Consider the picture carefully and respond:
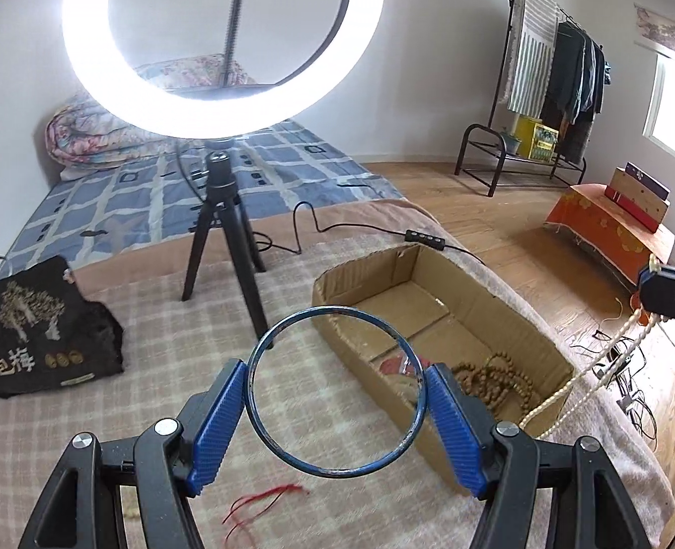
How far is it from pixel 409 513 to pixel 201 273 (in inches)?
15.08

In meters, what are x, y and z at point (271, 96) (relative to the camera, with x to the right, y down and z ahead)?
(-0.054, -0.148, 0.224)

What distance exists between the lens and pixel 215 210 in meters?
0.279

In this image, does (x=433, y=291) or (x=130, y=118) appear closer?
(x=130, y=118)

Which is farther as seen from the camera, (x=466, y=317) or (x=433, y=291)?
(x=433, y=291)

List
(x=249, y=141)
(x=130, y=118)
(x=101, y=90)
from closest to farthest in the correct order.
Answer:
1. (x=101, y=90)
2. (x=130, y=118)
3. (x=249, y=141)

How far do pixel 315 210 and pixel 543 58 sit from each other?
2.015 metres

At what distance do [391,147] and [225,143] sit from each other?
5.887 feet

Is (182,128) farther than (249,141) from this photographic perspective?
No

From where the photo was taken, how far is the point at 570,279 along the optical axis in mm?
1085

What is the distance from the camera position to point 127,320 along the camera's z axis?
0.323m

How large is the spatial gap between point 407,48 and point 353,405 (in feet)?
6.166

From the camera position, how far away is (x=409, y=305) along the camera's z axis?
1.260 feet

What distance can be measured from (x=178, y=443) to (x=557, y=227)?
71.49 inches

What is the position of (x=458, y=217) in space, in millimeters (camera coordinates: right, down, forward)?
(567, -269, 1368)

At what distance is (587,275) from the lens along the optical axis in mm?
1130

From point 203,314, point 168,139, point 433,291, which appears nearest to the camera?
point 203,314

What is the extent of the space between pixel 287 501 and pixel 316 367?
14.1cm

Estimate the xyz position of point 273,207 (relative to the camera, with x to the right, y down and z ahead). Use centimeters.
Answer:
(-12.7, -13.5, 60.1)

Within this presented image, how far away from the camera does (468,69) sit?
1.621m

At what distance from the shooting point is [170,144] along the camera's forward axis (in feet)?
2.837

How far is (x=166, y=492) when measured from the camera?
4.6cm

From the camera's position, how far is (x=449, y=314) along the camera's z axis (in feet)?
1.238
